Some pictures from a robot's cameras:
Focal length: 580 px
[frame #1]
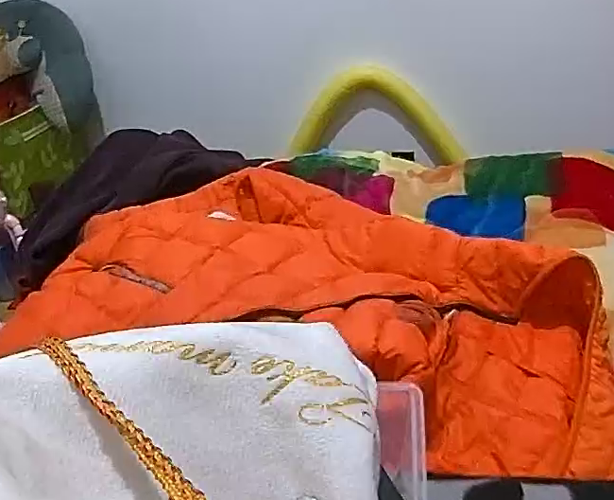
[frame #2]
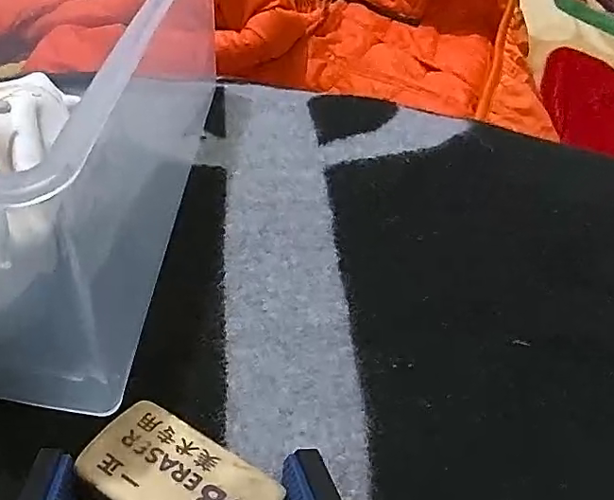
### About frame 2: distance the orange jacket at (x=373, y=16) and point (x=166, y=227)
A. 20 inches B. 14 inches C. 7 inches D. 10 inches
B

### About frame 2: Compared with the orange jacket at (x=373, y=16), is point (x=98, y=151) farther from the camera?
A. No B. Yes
A

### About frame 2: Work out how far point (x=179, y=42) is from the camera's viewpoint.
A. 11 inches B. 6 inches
B

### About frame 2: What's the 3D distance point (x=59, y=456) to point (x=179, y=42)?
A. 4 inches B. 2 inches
A

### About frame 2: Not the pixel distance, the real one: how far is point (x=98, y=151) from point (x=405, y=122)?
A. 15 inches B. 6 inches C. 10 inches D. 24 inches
B

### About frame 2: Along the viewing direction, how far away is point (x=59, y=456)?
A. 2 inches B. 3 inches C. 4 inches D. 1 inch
C

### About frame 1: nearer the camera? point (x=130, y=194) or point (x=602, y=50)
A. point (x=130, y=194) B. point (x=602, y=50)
A

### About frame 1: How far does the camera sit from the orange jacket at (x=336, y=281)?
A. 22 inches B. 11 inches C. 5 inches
A

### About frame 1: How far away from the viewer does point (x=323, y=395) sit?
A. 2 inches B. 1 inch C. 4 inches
C

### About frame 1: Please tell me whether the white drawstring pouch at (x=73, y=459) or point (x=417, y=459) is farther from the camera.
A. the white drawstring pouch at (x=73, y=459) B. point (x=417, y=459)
B

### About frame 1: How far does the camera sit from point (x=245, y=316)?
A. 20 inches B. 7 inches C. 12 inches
A

